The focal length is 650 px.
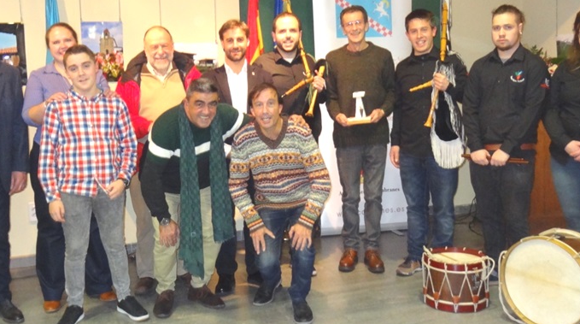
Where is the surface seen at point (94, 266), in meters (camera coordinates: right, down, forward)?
(-1.18, 0.63, 3.89)

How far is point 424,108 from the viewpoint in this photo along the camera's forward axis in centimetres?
407

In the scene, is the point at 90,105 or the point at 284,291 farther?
the point at 284,291

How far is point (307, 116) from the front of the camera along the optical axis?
164 inches

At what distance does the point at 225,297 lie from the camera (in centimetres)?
386

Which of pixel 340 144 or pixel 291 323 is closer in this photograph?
pixel 291 323

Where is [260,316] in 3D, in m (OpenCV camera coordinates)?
(-0.16, 0.84, 3.55)

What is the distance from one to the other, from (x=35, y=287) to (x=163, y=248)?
113 cm

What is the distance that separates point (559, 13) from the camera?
5.69 m

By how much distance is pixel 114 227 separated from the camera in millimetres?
3443

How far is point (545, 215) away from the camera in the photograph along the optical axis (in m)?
5.50

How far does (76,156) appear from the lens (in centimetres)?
327

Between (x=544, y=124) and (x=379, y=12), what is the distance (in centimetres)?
205

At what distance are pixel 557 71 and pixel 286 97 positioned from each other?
157cm

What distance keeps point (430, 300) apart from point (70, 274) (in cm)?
196

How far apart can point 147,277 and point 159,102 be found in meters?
1.13

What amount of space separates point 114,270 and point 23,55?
1.99m

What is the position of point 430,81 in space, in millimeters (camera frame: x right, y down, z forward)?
(865, -497, 4019)

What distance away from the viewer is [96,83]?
343 cm

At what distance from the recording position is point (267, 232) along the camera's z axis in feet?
11.4
